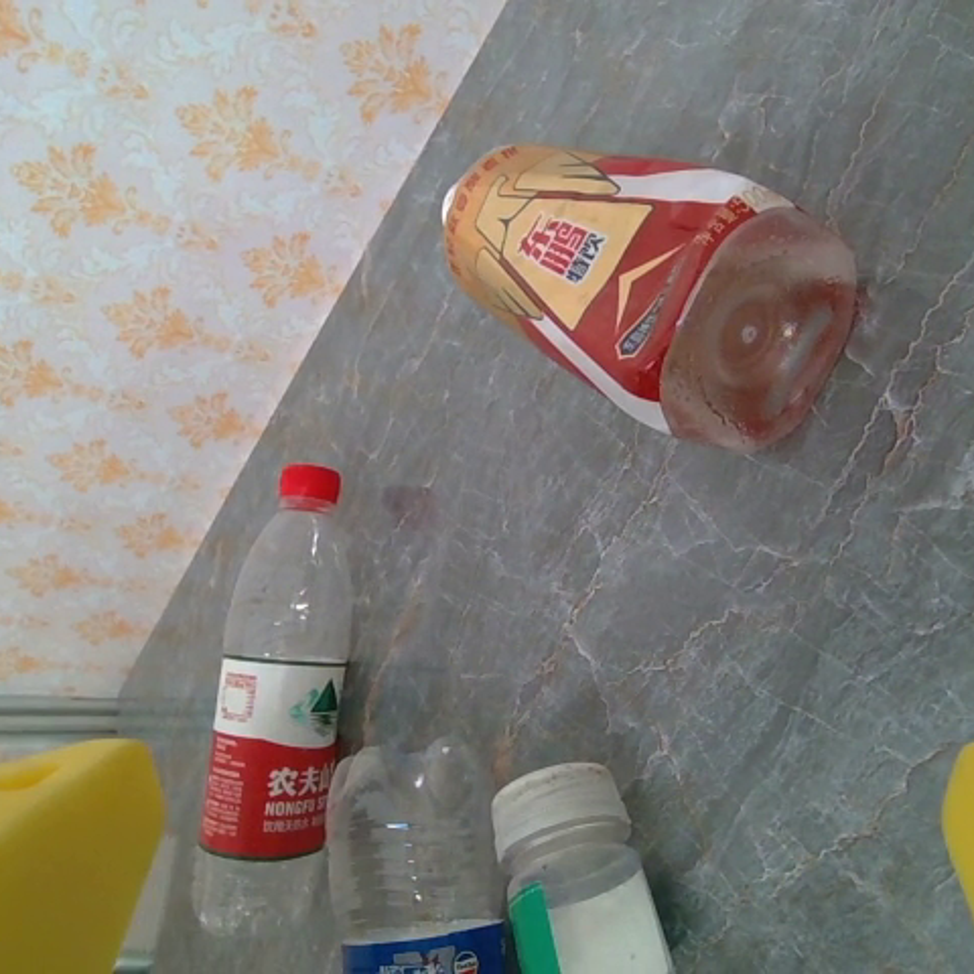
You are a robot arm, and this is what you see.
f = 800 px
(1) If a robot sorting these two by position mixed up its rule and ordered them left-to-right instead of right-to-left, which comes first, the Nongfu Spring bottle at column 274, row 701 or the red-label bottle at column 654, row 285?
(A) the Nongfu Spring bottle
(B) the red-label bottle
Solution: A
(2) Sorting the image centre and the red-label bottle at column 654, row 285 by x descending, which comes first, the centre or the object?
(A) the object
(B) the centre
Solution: A
